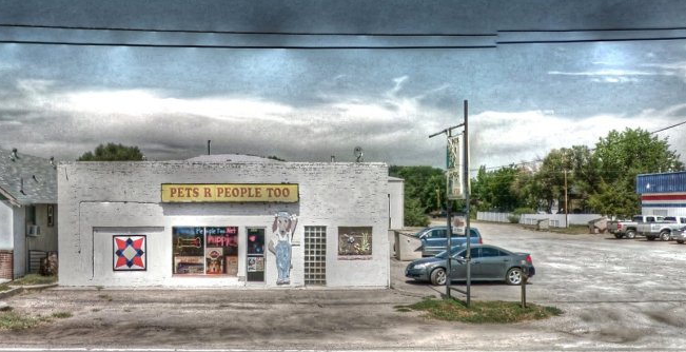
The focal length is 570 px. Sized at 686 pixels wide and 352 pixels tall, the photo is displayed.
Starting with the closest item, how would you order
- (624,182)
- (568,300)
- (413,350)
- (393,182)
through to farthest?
(413,350) < (568,300) < (393,182) < (624,182)

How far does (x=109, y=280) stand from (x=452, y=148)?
43.5ft

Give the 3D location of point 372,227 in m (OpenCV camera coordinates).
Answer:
(0.99, 1.97, 21.86)

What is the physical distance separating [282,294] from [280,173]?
4.59 metres

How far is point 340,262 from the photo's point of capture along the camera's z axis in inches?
853

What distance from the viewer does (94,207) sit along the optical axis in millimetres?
20307

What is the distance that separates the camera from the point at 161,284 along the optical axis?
2057cm

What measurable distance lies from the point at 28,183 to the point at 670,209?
58.3m

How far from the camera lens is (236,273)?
21143 mm

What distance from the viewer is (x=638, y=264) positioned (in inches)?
1250

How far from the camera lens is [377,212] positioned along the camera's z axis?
71.7 ft

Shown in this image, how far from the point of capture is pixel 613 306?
749 inches

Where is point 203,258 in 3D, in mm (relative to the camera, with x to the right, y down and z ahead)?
(-5373, 3179, 21045)

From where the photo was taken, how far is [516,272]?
77.8ft

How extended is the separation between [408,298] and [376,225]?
3.31m

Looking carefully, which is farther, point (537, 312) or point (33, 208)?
point (33, 208)

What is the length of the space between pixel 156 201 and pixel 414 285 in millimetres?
10733

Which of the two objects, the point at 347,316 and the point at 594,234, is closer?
the point at 347,316

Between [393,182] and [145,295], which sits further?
[393,182]

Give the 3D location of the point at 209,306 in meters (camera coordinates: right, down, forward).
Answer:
(-4.25, 4.12, 17.27)

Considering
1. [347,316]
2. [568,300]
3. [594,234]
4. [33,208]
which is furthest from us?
[594,234]

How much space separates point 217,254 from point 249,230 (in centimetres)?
155

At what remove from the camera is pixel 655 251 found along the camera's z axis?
3950 centimetres
